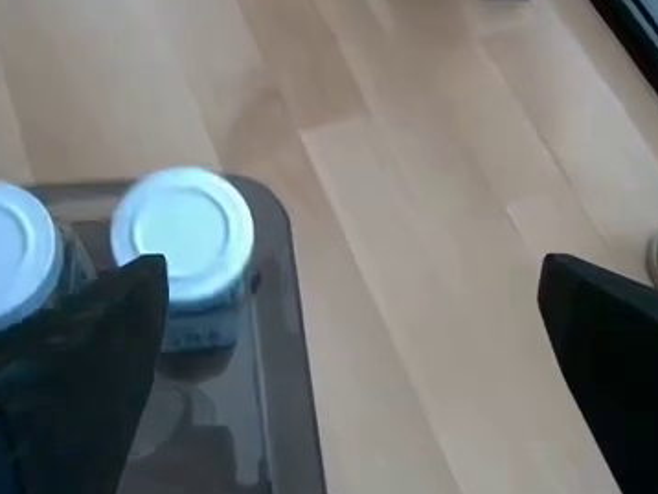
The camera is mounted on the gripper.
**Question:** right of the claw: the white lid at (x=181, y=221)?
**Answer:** nope

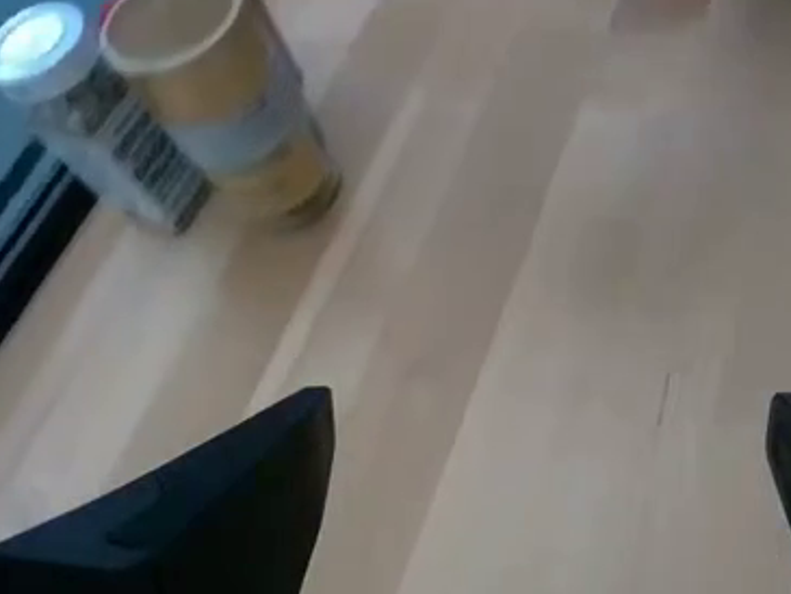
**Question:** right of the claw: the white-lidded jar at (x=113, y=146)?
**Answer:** nope

